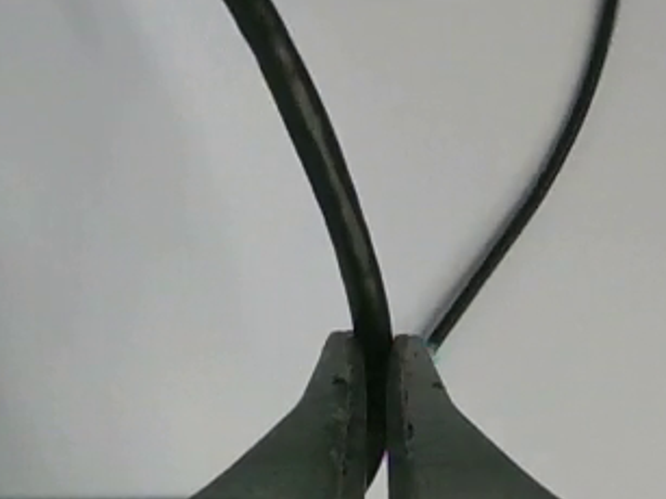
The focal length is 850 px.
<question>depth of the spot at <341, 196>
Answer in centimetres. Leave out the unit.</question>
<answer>12.2</answer>
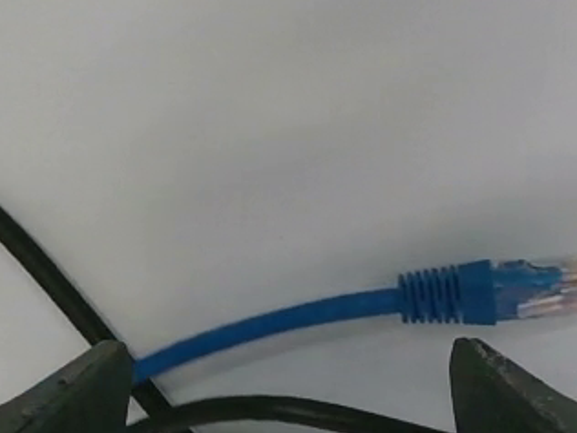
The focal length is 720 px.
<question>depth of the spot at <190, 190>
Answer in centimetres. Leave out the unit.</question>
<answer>17.9</answer>
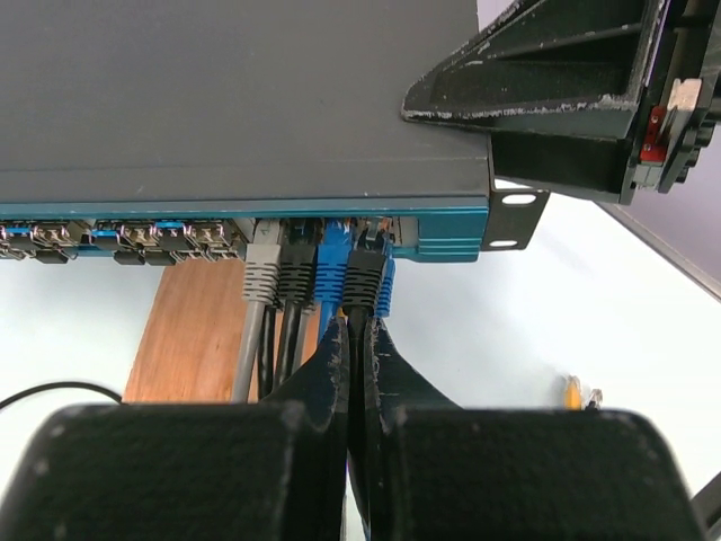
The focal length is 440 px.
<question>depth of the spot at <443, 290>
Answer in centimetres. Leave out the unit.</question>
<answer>46.4</answer>
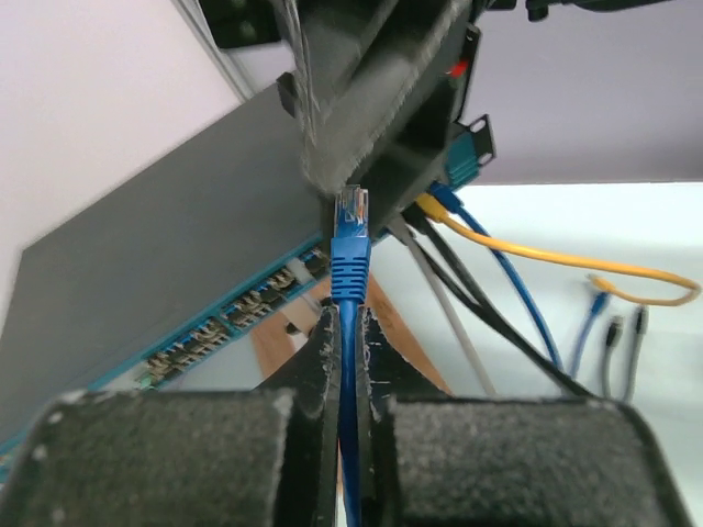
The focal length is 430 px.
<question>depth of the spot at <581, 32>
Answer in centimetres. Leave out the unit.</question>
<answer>52.1</answer>
